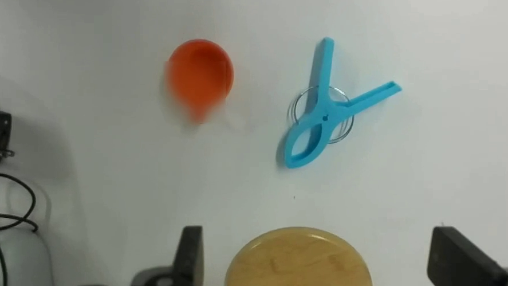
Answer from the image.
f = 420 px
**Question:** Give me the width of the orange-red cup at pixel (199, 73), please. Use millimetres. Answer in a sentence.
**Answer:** To grasp the orange-red cup at pixel (199, 73), the gripper must open about 59mm.

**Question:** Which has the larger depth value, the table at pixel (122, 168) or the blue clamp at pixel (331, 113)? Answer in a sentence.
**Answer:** Seen from the camera, of the table at pixel (122, 168) and the blue clamp at pixel (331, 113) the further one is the table.

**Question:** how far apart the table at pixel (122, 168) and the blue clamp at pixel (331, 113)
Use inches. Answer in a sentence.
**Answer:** The 3D distance between the table at pixel (122, 168) and the blue clamp at pixel (331, 113) comes to 8.6in.

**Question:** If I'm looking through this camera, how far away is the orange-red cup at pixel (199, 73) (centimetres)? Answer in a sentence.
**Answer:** In this image, the depth of the orange-red cup at pixel (199, 73) is roughly 36.4cm.

